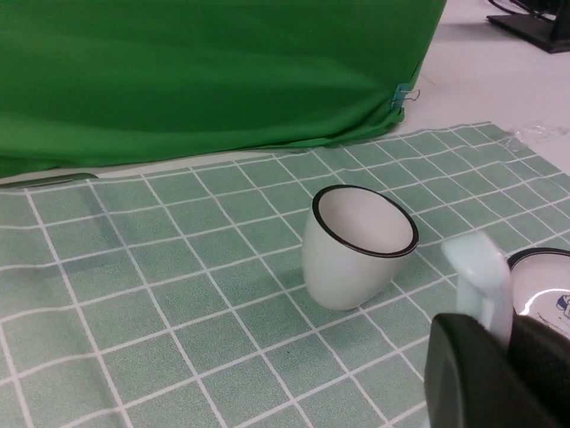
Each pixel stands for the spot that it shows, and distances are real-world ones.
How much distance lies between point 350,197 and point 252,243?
9.3 centimetres

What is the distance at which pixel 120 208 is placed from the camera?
0.43 m

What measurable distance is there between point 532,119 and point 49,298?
731mm

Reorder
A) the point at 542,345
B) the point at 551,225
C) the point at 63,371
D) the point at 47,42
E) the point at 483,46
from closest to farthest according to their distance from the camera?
1. the point at 542,345
2. the point at 63,371
3. the point at 47,42
4. the point at 551,225
5. the point at 483,46

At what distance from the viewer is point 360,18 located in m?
0.53

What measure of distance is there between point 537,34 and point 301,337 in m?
1.04

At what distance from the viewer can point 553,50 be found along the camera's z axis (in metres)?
1.12

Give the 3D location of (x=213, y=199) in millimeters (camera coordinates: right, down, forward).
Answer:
(-63, -13, 468)

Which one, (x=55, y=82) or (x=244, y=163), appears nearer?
(x=55, y=82)

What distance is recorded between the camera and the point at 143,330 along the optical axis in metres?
0.35

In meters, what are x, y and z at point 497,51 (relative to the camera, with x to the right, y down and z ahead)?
(0.403, -0.308, 1.037)

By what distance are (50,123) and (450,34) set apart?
0.86 m

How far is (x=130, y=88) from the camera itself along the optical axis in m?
0.43

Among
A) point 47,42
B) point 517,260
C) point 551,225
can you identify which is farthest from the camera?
point 551,225

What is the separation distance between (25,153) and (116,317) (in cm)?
15.5

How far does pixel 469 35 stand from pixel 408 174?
0.61 m

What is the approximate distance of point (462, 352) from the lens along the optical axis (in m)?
0.10

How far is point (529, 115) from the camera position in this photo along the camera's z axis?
82.7cm

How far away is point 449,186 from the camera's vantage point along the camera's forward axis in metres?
0.59

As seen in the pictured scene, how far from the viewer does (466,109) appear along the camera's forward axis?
0.78 metres

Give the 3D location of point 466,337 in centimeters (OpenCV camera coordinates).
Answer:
(3.5, 2.4, 10.4)

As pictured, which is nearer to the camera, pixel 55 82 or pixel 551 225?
pixel 55 82

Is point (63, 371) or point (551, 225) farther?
point (551, 225)
